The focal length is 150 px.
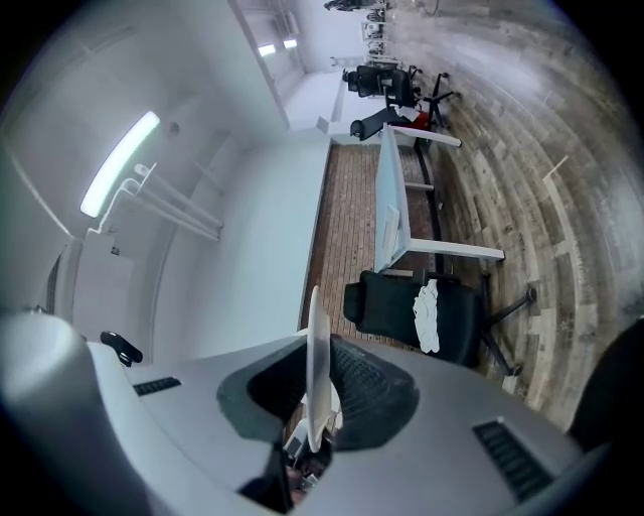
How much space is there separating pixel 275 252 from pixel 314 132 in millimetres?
1986

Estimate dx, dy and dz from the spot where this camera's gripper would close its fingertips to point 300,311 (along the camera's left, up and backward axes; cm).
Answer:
(19.8, -44.5, -132.3)

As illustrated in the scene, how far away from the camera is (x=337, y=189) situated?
1.877 metres

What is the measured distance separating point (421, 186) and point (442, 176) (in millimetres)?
291

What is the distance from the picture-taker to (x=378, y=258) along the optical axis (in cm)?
131.1

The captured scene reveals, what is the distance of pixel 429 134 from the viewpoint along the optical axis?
0.958 metres

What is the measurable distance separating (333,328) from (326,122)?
303.7cm

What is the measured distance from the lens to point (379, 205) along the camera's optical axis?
1.442 meters

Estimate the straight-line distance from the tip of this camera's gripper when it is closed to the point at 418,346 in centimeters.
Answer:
120.0

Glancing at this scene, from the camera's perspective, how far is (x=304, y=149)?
2.057 metres

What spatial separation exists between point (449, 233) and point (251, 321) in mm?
2271

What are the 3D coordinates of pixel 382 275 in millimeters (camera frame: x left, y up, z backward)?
(-475, -116, -1125)

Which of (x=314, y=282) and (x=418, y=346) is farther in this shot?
(x=314, y=282)

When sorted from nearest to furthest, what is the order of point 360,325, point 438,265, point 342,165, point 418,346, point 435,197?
point 418,346 < point 360,325 < point 438,265 < point 435,197 < point 342,165

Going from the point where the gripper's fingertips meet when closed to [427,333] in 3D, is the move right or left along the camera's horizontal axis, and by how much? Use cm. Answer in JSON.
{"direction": "right", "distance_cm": 67.3}

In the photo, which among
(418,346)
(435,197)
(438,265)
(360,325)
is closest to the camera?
(418,346)

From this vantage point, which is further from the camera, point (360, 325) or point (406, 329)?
point (360, 325)

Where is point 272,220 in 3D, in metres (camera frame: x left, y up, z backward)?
(0.596, 0.491, -1.762)

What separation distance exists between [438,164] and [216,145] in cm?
322.6

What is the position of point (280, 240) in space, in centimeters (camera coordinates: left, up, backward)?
(46.1, 22.8, -166.2)

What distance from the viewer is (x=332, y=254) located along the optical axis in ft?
5.412

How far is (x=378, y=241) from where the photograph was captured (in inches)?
54.94

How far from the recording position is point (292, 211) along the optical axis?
5.732 feet

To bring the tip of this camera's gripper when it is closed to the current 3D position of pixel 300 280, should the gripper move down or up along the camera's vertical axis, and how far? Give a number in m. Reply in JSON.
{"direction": "down", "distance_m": 0.146}

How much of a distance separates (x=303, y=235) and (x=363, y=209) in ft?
2.588

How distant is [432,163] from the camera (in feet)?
5.062

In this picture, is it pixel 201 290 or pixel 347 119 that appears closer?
pixel 201 290
